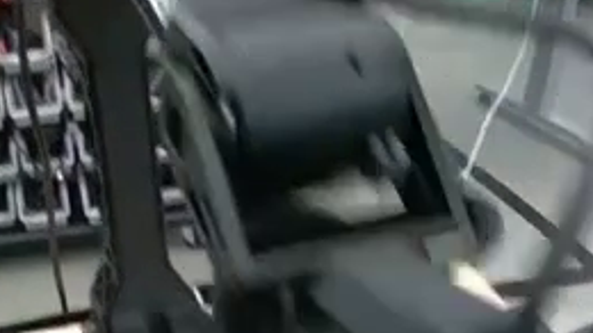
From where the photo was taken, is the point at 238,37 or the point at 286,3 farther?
the point at 286,3

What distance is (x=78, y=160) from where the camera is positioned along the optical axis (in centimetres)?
217.3

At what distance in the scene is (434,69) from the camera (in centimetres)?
384.1

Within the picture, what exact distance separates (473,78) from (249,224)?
3.641 metres

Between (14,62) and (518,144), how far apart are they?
6.554 feet

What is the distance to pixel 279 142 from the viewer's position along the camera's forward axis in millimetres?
217

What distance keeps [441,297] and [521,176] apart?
2.794 metres

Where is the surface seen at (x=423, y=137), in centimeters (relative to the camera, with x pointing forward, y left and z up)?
(23.6, -3.7, 0.8)

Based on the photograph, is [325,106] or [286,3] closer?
[325,106]

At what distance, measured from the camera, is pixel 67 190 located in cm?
218.8

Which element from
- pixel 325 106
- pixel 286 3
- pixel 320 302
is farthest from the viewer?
pixel 286 3

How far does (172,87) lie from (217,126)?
0.022m

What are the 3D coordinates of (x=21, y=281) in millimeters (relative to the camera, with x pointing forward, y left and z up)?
(2105, 829, -343)

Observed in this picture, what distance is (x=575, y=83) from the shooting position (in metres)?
3.683

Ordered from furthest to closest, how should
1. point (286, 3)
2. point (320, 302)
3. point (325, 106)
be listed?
point (286, 3) > point (325, 106) > point (320, 302)

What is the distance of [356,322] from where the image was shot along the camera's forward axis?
18.9 centimetres

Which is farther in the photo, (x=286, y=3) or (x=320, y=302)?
(x=286, y=3)

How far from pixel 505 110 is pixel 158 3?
3257 mm

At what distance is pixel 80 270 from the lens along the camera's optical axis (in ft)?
7.098

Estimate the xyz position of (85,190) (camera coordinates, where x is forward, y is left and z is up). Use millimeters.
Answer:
(2193, 646, -70)

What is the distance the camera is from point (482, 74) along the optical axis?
12.376ft

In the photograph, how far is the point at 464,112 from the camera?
334.6 cm

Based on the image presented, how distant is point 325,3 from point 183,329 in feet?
1.020
